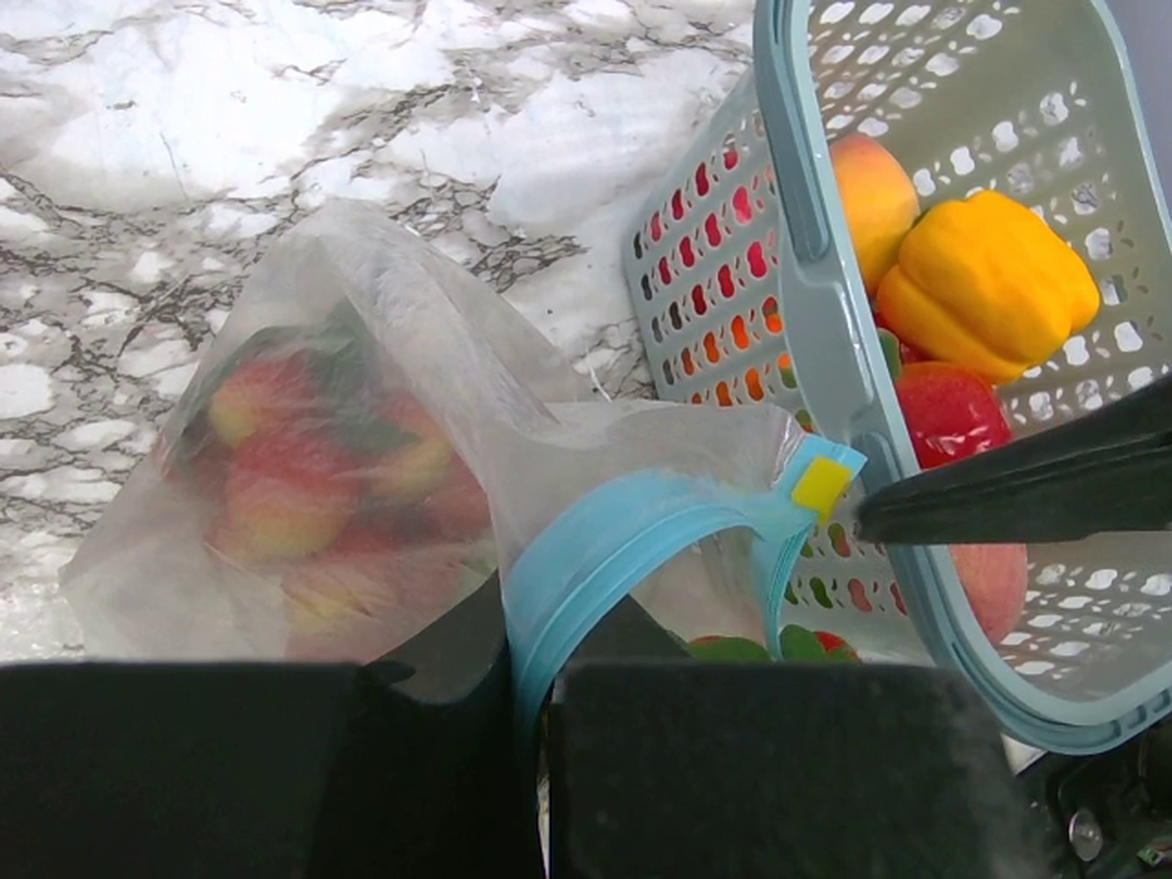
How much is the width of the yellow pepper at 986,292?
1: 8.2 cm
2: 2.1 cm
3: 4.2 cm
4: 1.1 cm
1
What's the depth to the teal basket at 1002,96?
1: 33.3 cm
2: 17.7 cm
1
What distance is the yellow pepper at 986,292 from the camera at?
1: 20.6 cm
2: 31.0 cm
2
